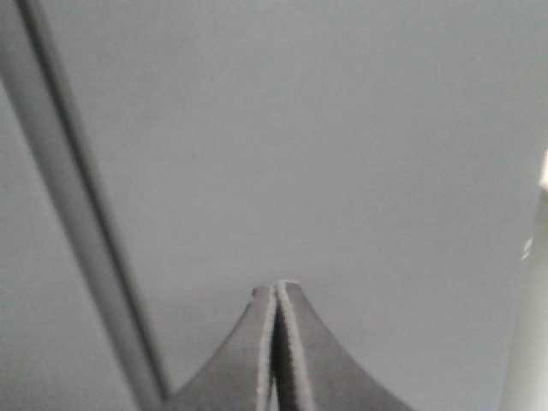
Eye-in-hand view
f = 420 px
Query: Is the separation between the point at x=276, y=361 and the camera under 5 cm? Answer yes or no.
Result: No.
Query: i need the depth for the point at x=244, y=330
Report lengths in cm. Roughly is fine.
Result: About 9 cm.
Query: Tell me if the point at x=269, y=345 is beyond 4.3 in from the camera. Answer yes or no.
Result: No.
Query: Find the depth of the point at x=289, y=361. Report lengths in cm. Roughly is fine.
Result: About 8 cm.
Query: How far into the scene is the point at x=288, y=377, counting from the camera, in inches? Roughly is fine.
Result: About 3 in.
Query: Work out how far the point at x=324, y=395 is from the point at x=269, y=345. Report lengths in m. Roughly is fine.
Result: About 0.02 m.
